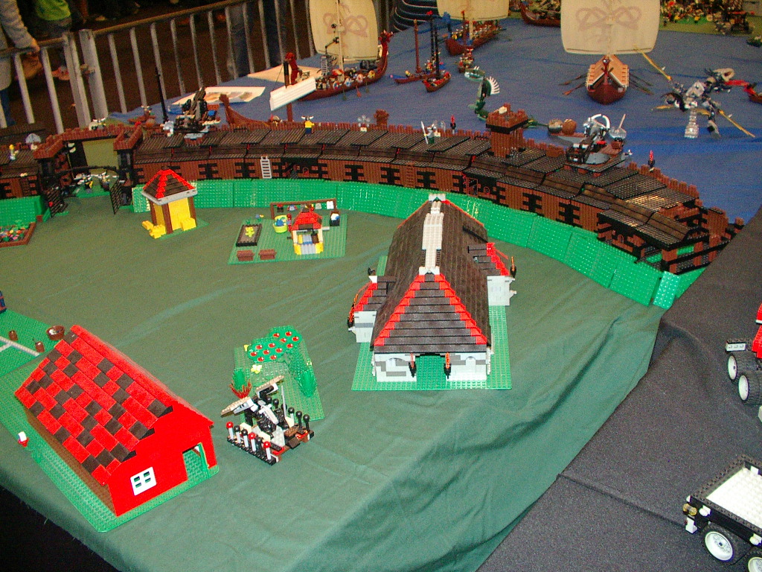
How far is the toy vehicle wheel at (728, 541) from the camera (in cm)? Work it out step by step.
Edges: (704, 528), (745, 553)
Physical size ≈ 4.8 cm
Apparent size = √((745 - 704)² + (553 - 528)²) = 48 px
Focal length ≈ 840 px
Depth = focal length × physical size / apparent size = 840 × 4.8 / 48 = 84.0 cm
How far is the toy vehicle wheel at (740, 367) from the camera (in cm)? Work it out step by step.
Edges: (733, 351), (733, 382)
Physical size ≈ 4.1 cm
Apparent size = 382 - 351 = 31 px
Depth = focal length × physical size / apparent size = 840 × 4.1 / 31 = 111.1 cm
